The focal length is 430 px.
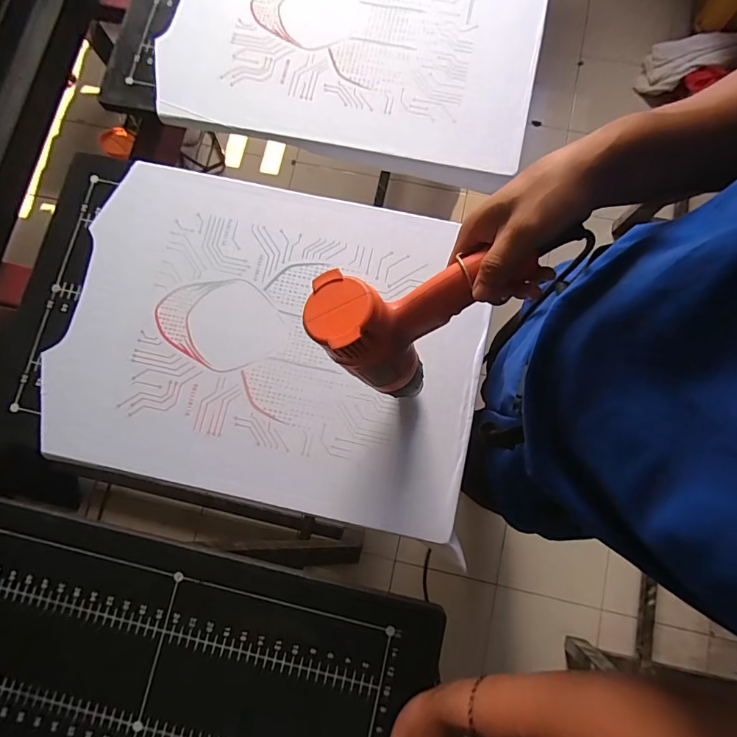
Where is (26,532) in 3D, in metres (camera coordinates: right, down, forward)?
(-0.408, 0.195, 0.518)

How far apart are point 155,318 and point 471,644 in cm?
124.5

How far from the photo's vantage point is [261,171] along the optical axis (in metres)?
1.62

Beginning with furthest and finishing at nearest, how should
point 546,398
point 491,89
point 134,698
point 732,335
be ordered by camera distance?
point 491,89, point 134,698, point 546,398, point 732,335

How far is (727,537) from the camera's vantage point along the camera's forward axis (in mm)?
225

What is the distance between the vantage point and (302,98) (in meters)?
0.62

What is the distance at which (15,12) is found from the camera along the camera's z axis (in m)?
0.64

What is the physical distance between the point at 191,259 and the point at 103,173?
0.18m

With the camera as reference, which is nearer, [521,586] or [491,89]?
[491,89]

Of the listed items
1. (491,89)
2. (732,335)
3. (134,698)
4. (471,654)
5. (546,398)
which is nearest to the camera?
(732,335)

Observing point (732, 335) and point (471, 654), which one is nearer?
point (732, 335)

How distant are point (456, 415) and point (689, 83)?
1792mm

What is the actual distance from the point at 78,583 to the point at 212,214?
0.48 meters

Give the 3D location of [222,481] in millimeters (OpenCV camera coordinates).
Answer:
(-176, 136, 523)

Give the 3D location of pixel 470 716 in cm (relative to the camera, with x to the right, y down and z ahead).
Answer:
(9.8, 33.6, 42.0)

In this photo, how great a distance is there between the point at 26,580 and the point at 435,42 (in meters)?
0.89

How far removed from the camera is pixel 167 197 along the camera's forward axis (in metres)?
0.59

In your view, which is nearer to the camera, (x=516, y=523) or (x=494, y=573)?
(x=516, y=523)

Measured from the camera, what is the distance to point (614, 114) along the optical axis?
172.2 centimetres

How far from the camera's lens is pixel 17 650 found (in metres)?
0.52

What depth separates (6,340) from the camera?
0.70 meters

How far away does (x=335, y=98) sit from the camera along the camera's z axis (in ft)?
2.02

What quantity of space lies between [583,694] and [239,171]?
173.7cm
